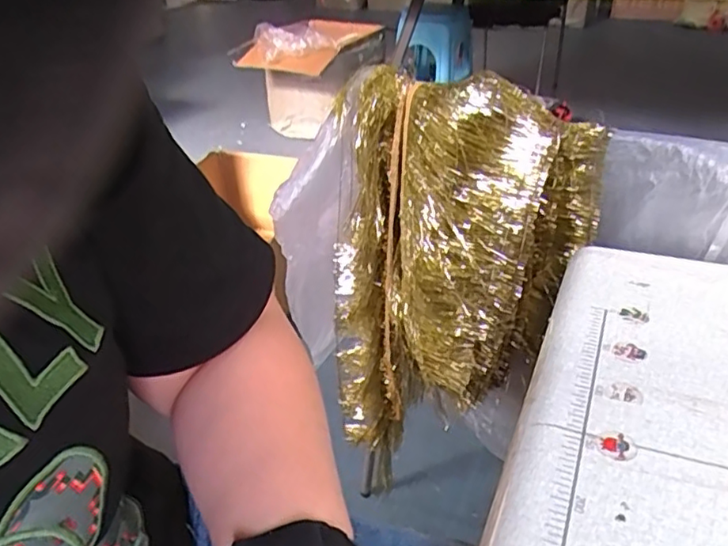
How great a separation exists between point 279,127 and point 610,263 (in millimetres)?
2349

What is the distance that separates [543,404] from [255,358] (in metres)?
0.21

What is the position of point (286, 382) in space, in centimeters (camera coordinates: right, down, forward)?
(-4.3, 6.1, 34.0)

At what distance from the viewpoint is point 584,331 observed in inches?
19.36

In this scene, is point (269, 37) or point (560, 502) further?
point (269, 37)

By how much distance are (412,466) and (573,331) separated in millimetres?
871

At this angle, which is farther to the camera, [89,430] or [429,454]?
[429,454]

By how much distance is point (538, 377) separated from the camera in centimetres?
45.8

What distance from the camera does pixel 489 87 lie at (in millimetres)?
606

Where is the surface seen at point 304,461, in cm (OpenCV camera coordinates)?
(-3.0, 9.6, 31.1)

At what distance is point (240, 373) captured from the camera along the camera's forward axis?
1.105 ft

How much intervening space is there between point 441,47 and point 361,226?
201.6 cm

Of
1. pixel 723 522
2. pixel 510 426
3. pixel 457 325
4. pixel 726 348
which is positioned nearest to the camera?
pixel 723 522

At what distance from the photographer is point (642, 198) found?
0.56 metres

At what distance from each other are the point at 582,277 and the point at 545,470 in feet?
0.76

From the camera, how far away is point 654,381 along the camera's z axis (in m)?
0.44

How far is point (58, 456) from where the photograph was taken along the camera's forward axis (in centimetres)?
24.0

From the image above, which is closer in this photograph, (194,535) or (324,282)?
(194,535)

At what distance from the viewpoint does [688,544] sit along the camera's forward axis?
33.0 cm

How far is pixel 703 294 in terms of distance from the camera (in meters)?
0.51

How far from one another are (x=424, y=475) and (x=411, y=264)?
697 millimetres

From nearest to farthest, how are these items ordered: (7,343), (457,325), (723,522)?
(7,343), (723,522), (457,325)

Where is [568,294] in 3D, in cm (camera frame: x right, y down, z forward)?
(18.0, 1.9, 53.9)
